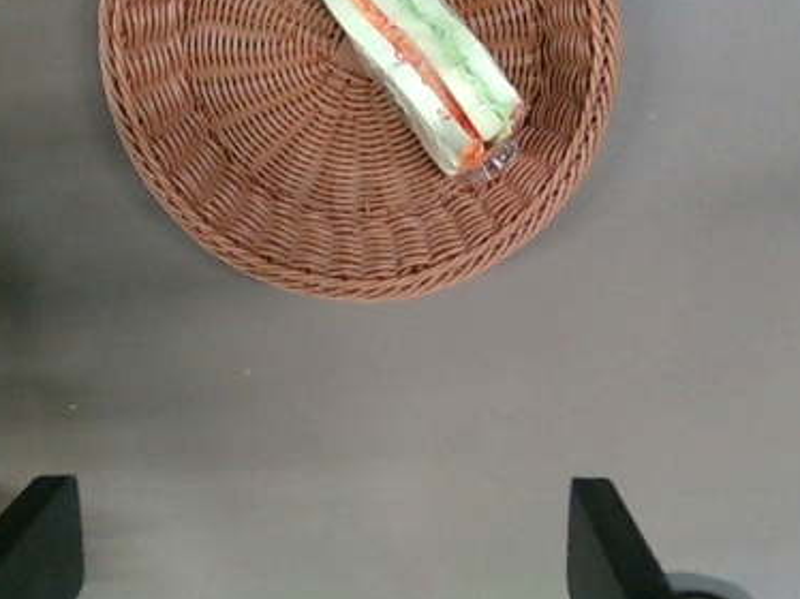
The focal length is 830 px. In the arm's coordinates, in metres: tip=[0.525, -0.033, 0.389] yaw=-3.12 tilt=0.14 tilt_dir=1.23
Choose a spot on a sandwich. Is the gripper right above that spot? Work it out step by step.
Sandwich: pixel (422, 54)
Going straight down, the gripper lands at: (399, 131)
Offset right in the picture ≈ 0.015 m
Offset up in the picture ≈ 0.056 m
Picture right, in the arm's axes = (cos(yaw), sin(yaw)) = (cos(-3.12), sin(-3.12)) = (-1.000, -0.022)
Picture up, in the arm's axes = (-sin(yaw), cos(yaw)) = (0.022, -1.000)
Move = offset right × picture right + offset up × picture up = 0.015 × (-1.000, -0.022) + 0.056 × (0.022, -1.000) = (-0.014, -0.056) m
Target = tip + move = (0.525, -0.033) + (-0.014, -0.056) = (0.511, -0.089) m
Distance to move = √((-0.014)² + (-0.056)²) = 0.058 m
Lined up (within 0.02 m)? 0.058 ≥ 0.02, so no
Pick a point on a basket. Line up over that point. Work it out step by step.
Basket: pixel (193, 127)
Going straight down, the gripper lands at: (399, 131)
Offset right in the picture ≈ -0.131 m
Offset up in the picture ≈ 0.004 m
Picture right, in the arm's axes = (cos(yaw), sin(yaw)) = (cos(-3.12), sin(-3.12)) = (-1.000, -0.022)
Picture up, in the arm's axes = (-sin(yaw), cos(yaw)) = (0.022, -1.000)
Move = offset right × picture right + offset up × picture up = -0.131 × (-1.000, -0.022) + 0.004 × (0.022, -1.000) = (0.131, -0.001) m
Target = tip + move = (0.525, -0.033) + (0.131, -0.001) = (0.656, -0.034) m
Distance to move = √(0.131² + (-0.001)²) = 0.131 m
Lined up already (within 0.02 m)? 0.131 ≥ 0.02, so no
